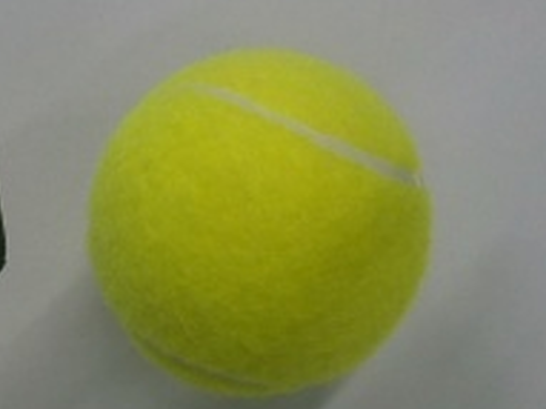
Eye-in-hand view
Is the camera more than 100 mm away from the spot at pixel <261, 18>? yep
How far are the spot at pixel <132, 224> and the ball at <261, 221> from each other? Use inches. 0.8 in
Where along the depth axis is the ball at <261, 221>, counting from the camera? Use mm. 92 mm
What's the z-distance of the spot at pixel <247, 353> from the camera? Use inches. 3.9 in
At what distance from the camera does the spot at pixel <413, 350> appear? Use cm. 15.4 cm
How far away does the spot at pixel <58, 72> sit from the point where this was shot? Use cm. 15.6 cm
